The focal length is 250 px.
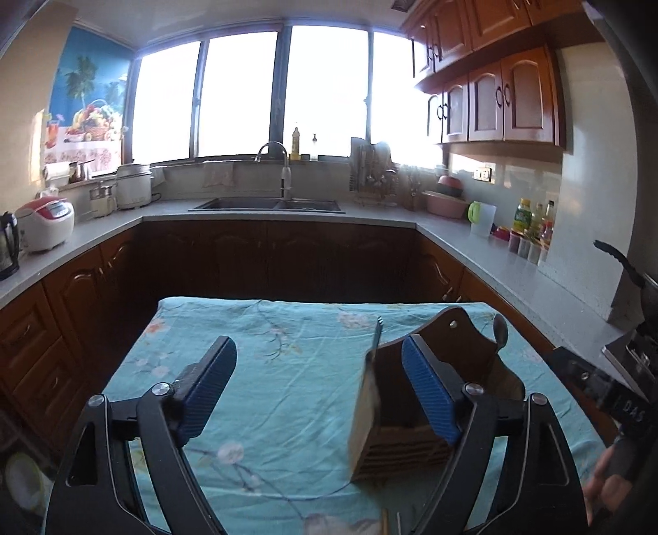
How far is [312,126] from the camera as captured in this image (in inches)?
63.13

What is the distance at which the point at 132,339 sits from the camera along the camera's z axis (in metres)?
1.013

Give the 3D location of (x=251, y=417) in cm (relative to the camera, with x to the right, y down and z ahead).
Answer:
(-8.0, 18.1, 26.7)

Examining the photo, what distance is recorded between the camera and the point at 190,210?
3.877 ft

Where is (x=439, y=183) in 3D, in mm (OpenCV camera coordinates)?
(792, -558, 1440)

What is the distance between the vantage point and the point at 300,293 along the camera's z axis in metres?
1.288

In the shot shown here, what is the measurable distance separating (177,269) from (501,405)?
1.406m

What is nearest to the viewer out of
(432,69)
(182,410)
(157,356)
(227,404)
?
(182,410)

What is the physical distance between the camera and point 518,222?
905 mm

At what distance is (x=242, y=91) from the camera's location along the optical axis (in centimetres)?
148.6

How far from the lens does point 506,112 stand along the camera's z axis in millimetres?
669

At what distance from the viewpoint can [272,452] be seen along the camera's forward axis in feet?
0.742

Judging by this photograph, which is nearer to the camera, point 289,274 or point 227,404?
point 227,404

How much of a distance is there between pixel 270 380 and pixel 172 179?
1733mm

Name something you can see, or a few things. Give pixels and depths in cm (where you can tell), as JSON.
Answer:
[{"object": "brown wooden utensil box", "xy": [405, 416]}, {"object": "blue flowered tablecloth", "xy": [267, 371], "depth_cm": 34.7}, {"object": "round metal spoon", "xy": [500, 331], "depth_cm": 19.7}, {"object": "dark fork", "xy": [376, 338]}]

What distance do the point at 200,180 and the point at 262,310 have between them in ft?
4.715

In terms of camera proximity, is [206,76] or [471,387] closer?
[471,387]

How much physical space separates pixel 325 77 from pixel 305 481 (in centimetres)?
205.9
